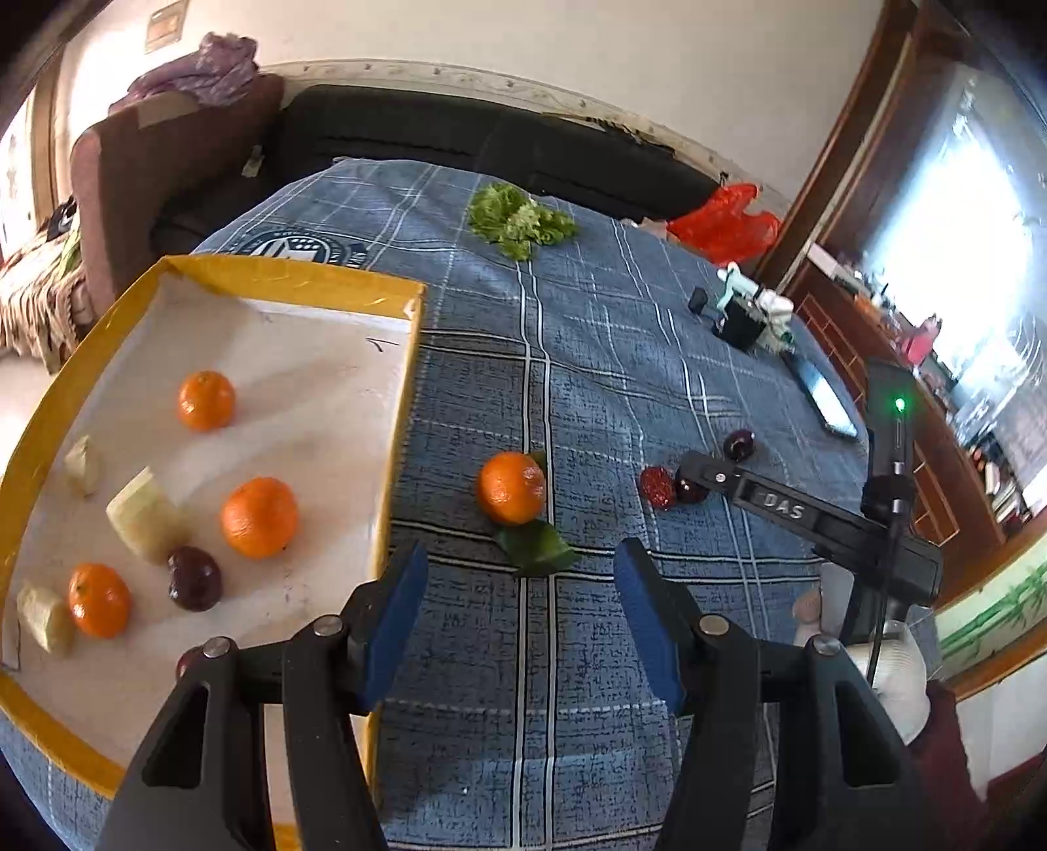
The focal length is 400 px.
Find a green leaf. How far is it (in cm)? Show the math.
Pixel: (536, 548)
Opposite edges: (523, 524), (550, 573)
Size in pixels = sqrt((550 - 523)^2 + (573 - 524)^2) = 56 px
Real size: about 2.8 cm
Depth = focal length * real size / size in pixels = 400 * 2.8 / 56 = 20.0 cm
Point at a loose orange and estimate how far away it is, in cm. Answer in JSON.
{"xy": [512, 488], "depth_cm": 19.0}
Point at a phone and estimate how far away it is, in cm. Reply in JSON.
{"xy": [821, 393], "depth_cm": 43.3}
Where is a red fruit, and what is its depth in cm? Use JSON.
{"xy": [657, 488], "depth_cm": 24.1}
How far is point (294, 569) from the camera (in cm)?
15.6
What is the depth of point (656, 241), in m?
0.576
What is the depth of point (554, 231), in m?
0.451
